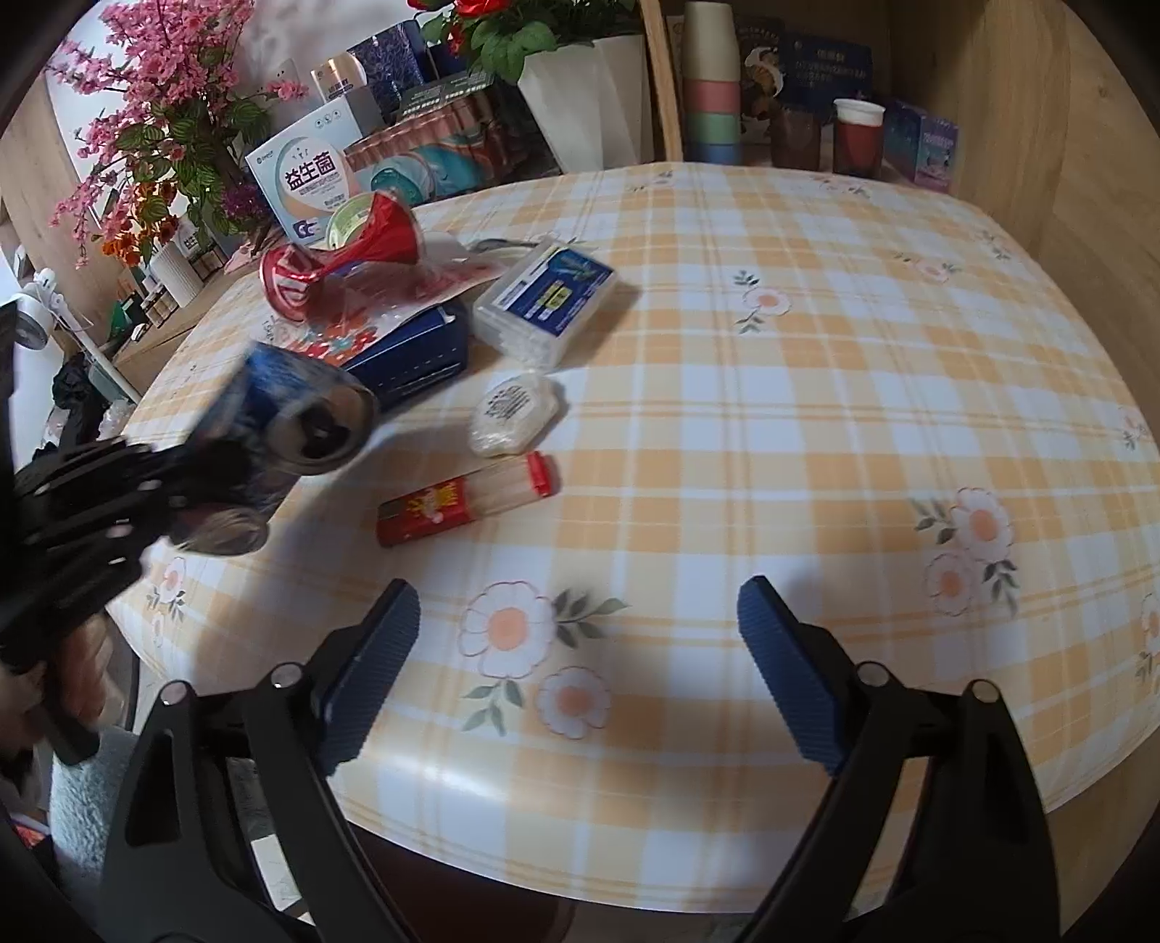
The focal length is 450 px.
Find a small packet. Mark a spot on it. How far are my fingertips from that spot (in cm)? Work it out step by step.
Where the fingertips would meet: at (584, 588), depth: about 12.9 cm
Small packet: at (513, 414), depth: about 21.0 cm
Forward = object depth - fingertip depth = 21.0 - 12.9 = 8.1 cm
Right of the fingertips: about -3.3 cm
Down from the fingertips: about -6.1 cm
Distance = sqrt(forward^2 + right^2 + down^2) = sqrt(8.1^2 + (-3.3)^2 + (-6.1)^2) = 10.7 cm
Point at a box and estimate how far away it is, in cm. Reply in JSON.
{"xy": [299, 168], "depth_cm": 51.8}
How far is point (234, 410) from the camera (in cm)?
13.7
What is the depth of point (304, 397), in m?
0.150
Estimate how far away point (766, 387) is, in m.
0.204
